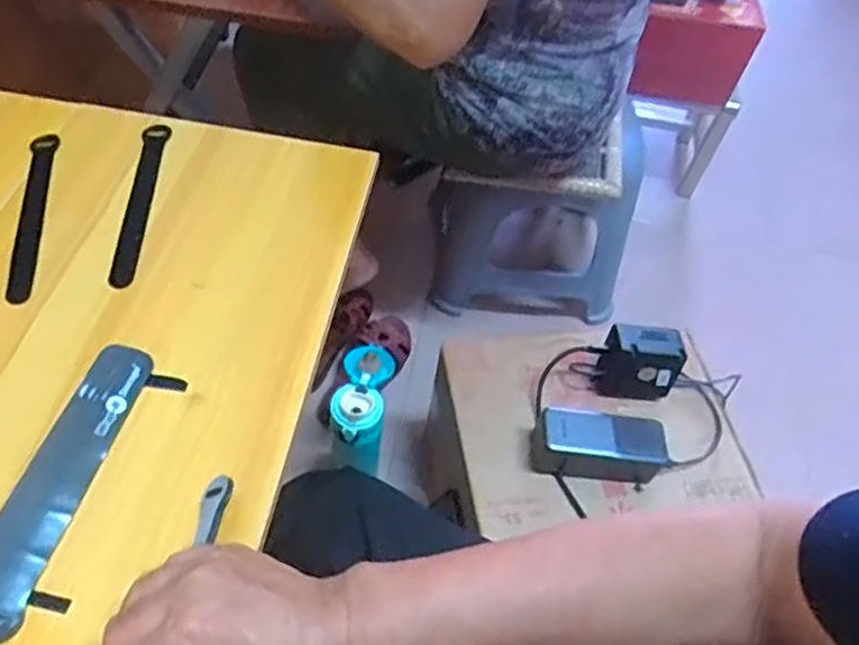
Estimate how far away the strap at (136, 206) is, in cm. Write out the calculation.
Edge pixels: (159, 124), (116, 289)
Actual span ~ 14.7 cm
Apparent span = sqrt((159 - 116)**2 + (289 - 124)**2) = 171 px
Focal length ~ 720 px
Depth = focal length * actual span / apparent span = 720 * 14.7 / 171 = 61.9 cm
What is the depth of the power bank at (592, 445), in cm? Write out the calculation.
Edge pixels: (530, 447), (672, 462)
Actual span ~ 15.3 cm
Apparent span = sqrt((672 - 530)**2 + (462 - 447)**2) = 143 px
Depth = focal length * actual span / apparent span = 720 * 15.3 / 143 = 77.0 cm
